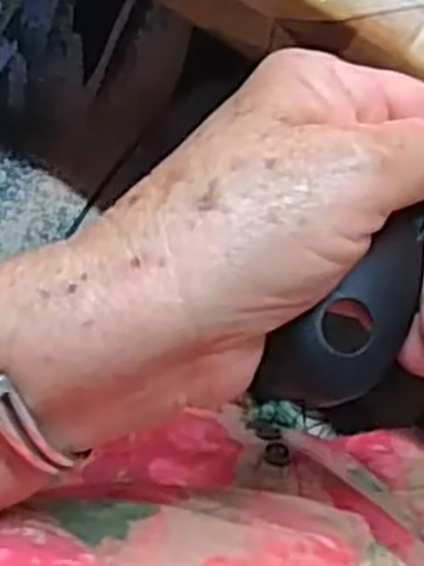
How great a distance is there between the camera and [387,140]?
21.2 centimetres

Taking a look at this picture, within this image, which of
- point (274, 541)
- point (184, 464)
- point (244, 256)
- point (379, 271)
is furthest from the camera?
point (184, 464)

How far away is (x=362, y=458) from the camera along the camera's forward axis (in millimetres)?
429

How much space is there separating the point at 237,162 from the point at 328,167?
2.1cm

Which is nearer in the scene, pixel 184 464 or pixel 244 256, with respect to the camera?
pixel 244 256

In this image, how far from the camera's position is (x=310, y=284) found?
8.13 inches

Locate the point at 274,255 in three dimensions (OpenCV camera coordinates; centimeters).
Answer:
(1.4, -0.6, 20.0)

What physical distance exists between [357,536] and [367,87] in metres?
0.154

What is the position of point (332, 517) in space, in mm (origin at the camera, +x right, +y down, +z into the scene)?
(41, 80, 307)

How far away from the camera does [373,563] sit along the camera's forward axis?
0.301m

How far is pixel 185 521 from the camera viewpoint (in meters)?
0.289

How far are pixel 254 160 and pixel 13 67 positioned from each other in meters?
0.224

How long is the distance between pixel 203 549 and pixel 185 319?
113 millimetres

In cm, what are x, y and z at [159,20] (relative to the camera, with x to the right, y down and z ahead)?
(-2.3, -11.5, 38.5)

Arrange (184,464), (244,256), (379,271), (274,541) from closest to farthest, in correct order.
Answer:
1. (244,256)
2. (379,271)
3. (274,541)
4. (184,464)

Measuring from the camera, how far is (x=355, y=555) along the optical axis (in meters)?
0.298

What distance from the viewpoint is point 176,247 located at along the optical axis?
0.200 m

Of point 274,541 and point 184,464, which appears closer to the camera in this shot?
point 274,541

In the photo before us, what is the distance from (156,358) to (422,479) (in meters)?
0.249

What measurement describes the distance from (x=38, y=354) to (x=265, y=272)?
0.178 ft

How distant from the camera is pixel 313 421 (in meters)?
0.463

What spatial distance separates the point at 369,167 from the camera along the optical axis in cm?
20.4
